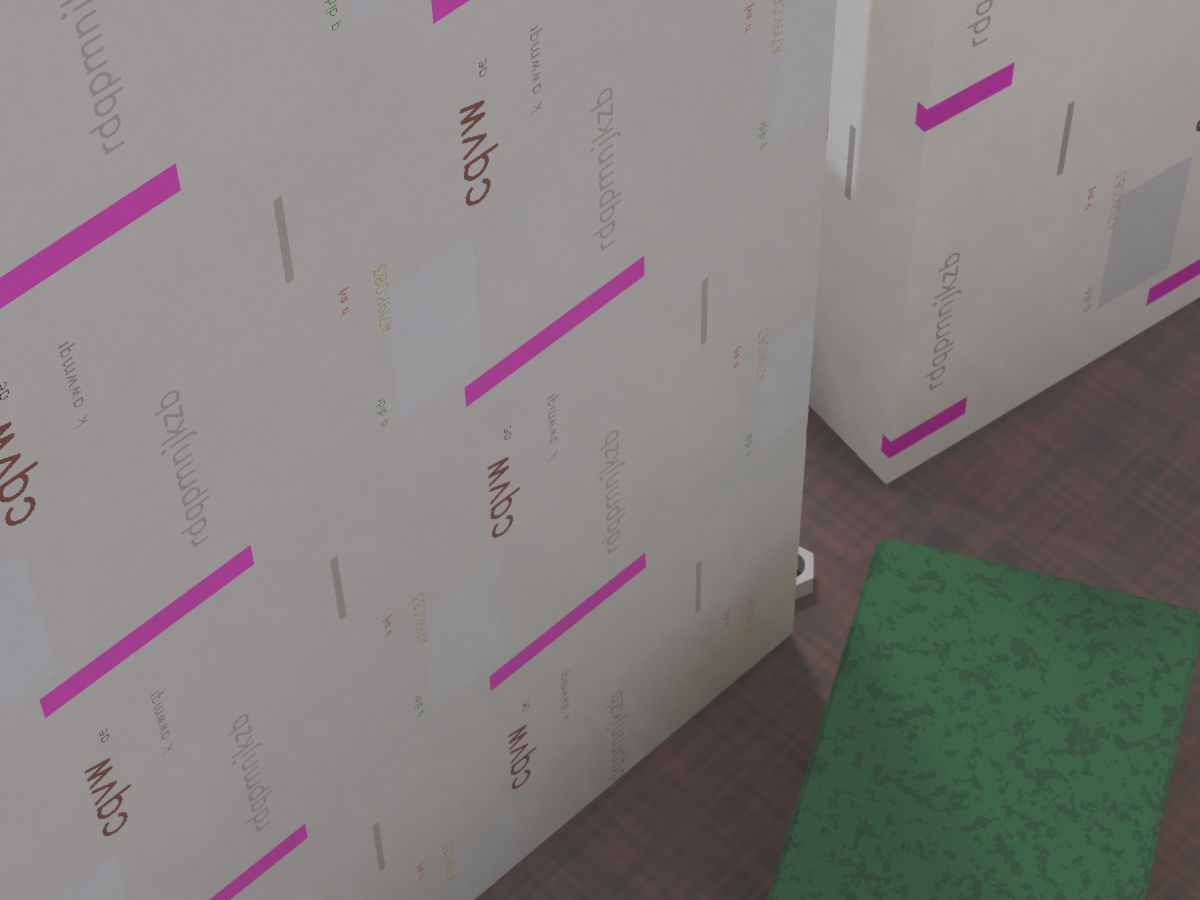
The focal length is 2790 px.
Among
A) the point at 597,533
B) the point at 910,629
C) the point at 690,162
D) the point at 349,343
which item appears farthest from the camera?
the point at 910,629

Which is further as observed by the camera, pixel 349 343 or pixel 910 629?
pixel 910 629

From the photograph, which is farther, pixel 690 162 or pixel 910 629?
pixel 910 629

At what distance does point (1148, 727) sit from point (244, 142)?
213 mm

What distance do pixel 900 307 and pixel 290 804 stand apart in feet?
0.50

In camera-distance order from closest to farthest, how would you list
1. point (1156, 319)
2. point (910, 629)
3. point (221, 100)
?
1. point (221, 100)
2. point (910, 629)
3. point (1156, 319)

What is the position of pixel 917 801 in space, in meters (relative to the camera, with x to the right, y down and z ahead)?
(0.052, 0.057, 0.456)

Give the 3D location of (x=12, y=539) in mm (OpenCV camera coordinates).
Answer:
(-69, 11, 329)

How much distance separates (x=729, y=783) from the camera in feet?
1.65

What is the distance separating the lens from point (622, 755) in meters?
0.50

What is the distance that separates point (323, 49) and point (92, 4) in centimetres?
3.8

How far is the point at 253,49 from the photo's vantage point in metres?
0.31

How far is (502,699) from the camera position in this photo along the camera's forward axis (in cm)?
44.9

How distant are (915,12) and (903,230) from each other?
50 millimetres

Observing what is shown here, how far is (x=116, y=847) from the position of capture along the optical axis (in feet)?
1.27

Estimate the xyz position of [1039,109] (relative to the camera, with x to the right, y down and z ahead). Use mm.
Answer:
(76, -59, 482)

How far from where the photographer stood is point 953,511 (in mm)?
538

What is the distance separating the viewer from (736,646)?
1.658ft

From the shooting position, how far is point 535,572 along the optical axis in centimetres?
43.1

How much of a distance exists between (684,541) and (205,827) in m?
0.10

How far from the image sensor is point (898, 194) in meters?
0.48

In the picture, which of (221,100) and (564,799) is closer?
(221,100)
